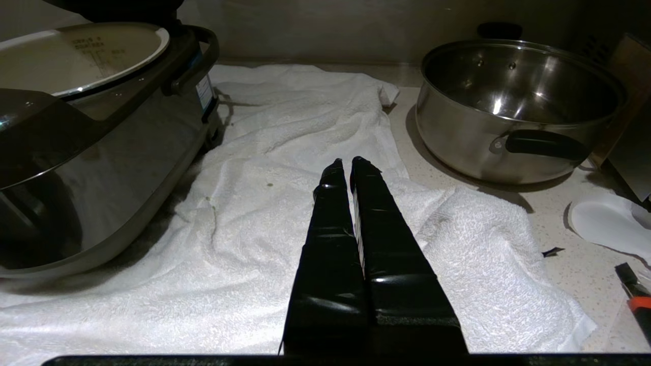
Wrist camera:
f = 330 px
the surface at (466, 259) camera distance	11 in.
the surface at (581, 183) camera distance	18 in.
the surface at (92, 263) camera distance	13 in.
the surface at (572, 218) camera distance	16 in.
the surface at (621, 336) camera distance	12 in.
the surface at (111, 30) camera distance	18 in.
